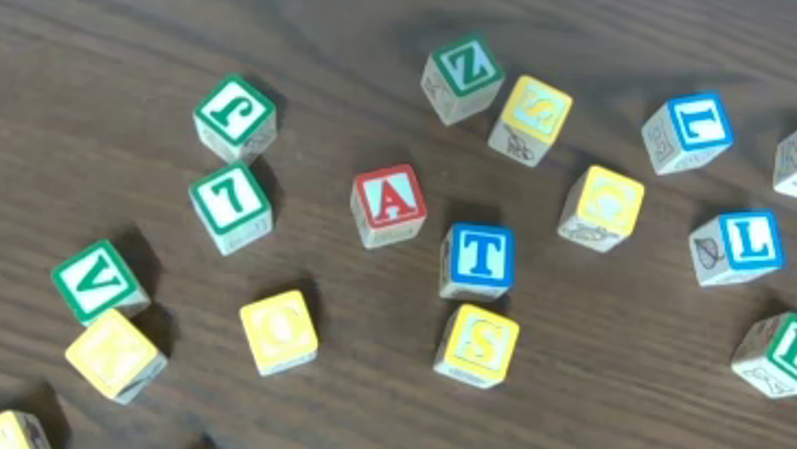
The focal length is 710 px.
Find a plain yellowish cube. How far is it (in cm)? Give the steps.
Location: (110, 353)
Endpoints: (91, 382), (140, 333)
Size in pixels = √((140 − 91)² + (382 − 333)²) = 69 px
Physical size ≈ 3.0 cm
Distance from the camera = focal length × physical size ÷ size in pixels = 710 × 3.0 ÷ 69 = 30.9 cm
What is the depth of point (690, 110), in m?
0.370
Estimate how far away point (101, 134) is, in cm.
37.0
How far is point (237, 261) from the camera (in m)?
0.363
